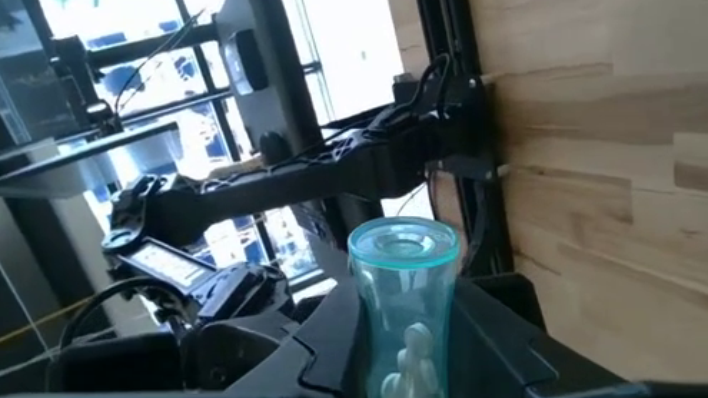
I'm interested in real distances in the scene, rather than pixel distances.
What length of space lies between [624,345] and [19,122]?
327.1cm

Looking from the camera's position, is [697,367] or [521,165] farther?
[521,165]

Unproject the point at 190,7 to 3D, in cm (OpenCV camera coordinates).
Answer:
(-112.3, -131.3, 323.5)

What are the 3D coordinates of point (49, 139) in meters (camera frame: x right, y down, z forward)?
(-1.850, -0.359, 2.824)

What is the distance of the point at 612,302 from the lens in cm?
45.7

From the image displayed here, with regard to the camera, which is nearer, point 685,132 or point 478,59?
point 685,132

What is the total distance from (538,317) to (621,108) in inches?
10.68

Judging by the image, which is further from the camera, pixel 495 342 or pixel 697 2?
pixel 697 2

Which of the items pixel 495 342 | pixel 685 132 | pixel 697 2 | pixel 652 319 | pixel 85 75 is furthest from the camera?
pixel 85 75

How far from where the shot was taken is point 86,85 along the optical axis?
1022 mm

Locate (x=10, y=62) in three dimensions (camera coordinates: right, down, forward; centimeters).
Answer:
(-201.5, -80.0, 274.5)

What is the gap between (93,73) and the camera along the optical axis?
3.432 ft

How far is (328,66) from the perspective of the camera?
3293 mm

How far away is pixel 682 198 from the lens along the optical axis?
13.86 inches

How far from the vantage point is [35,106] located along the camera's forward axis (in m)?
2.796

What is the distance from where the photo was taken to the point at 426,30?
0.572 metres

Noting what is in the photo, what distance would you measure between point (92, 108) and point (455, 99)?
82.7cm

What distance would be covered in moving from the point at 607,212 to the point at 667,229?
59 mm

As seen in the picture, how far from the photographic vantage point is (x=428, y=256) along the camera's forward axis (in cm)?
9.0

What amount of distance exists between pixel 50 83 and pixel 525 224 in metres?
3.168

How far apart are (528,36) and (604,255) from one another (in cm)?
22.6

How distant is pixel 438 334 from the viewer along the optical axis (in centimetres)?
9.0

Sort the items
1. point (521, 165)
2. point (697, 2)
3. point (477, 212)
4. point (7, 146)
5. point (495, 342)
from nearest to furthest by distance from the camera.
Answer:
point (495, 342), point (697, 2), point (521, 165), point (477, 212), point (7, 146)
